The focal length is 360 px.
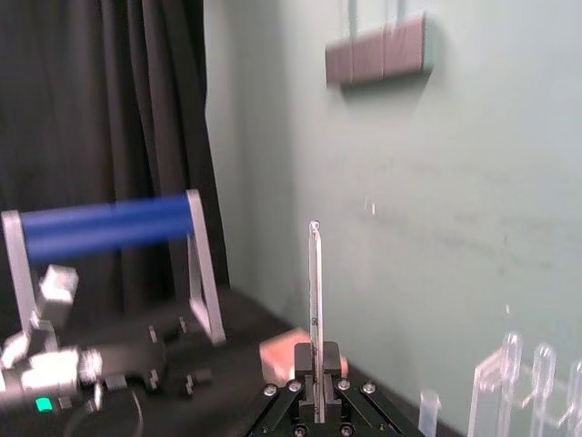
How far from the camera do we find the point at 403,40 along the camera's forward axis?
0.659 metres

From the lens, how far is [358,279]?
0.941 m

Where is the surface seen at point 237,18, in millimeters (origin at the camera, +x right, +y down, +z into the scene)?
(-187, -676, 1170)

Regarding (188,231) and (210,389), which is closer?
(210,389)

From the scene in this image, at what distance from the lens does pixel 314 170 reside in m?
1.001

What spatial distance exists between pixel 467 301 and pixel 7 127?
132.0 cm

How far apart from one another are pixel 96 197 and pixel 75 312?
38.3 centimetres

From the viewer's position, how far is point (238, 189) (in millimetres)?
1391

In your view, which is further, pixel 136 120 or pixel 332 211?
pixel 136 120

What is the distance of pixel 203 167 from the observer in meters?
0.998

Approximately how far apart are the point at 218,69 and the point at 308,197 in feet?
2.175

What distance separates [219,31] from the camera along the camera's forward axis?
4.198 ft

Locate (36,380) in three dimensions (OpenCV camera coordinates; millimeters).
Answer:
(-280, 169, 386)

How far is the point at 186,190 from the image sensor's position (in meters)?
0.988

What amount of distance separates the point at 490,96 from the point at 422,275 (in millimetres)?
374

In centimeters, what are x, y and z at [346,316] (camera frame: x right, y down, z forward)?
(14.8, 26.0, 101.3)

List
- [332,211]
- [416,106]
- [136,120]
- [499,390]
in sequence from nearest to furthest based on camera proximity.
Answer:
[499,390] → [416,106] → [332,211] → [136,120]

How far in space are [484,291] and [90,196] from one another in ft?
3.680

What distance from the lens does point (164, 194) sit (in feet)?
3.245

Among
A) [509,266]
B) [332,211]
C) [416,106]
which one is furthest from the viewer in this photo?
[332,211]

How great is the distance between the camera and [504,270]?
2.065 feet

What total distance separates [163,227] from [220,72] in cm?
90.0

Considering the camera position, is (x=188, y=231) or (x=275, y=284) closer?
(x=188, y=231)
